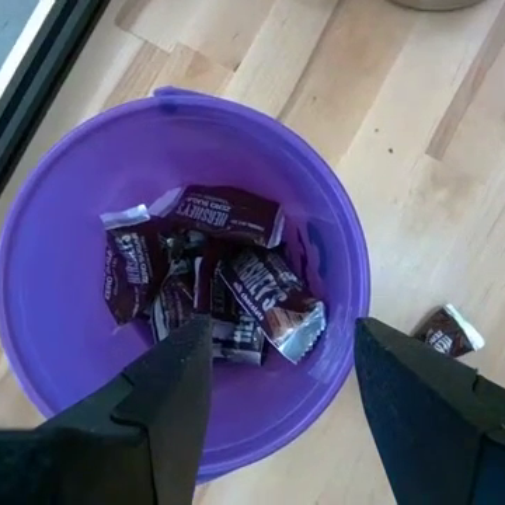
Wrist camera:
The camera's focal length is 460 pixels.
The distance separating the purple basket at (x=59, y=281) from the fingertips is 5 inches.
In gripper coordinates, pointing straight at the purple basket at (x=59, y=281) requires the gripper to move down.
